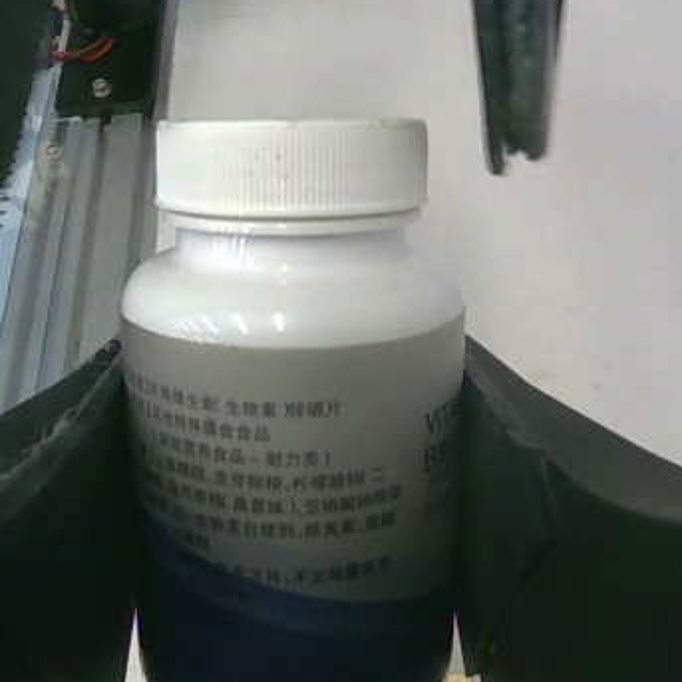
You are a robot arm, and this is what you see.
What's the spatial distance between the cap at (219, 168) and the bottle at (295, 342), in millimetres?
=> 24 mm
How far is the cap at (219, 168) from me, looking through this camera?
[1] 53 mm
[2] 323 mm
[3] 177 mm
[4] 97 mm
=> [4] 97 mm
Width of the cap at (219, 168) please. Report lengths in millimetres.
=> 12 mm
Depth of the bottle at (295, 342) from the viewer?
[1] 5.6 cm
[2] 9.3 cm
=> [2] 9.3 cm
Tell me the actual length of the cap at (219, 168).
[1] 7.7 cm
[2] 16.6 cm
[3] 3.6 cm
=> [3] 3.6 cm
